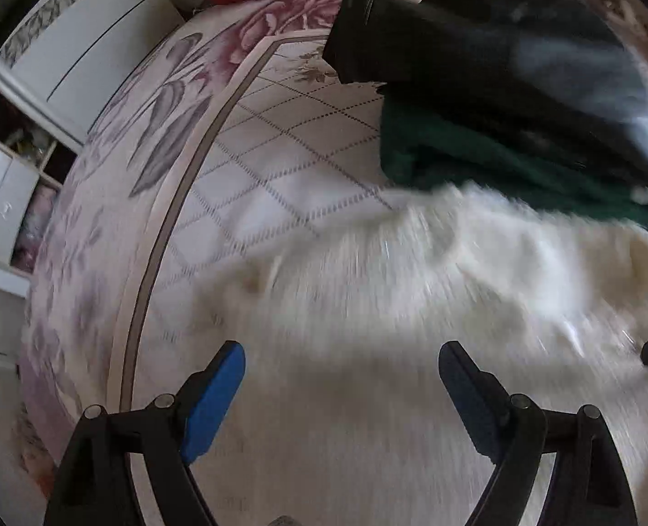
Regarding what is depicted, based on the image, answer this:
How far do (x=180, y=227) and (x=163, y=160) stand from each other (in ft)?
0.457

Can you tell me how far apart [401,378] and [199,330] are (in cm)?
16.9

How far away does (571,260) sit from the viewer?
14.1 centimetres

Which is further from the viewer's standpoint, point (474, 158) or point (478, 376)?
point (474, 158)

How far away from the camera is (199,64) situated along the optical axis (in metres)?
0.417

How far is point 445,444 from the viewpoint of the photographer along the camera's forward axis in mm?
143

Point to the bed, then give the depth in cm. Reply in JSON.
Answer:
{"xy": [265, 148], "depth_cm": 26.7}

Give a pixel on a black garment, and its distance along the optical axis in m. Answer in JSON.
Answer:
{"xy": [497, 57], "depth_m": 0.109}

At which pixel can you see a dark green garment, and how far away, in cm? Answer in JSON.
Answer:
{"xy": [497, 162], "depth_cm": 15.1}

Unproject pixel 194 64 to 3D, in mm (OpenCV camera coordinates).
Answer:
(-273, -409, 424)

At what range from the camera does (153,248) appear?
271 millimetres

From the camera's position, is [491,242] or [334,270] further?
[334,270]

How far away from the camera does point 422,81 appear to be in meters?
0.151

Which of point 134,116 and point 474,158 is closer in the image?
point 474,158

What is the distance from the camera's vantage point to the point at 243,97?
1.029 ft

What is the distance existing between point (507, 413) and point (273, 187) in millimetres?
240

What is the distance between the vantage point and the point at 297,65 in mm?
312

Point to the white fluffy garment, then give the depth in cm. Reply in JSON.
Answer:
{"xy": [406, 321], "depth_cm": 16.8}

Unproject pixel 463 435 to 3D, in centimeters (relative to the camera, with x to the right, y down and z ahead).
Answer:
(9.0, 11.5, 14.2)

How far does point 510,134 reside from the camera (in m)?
0.143

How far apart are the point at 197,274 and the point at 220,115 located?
21.7cm
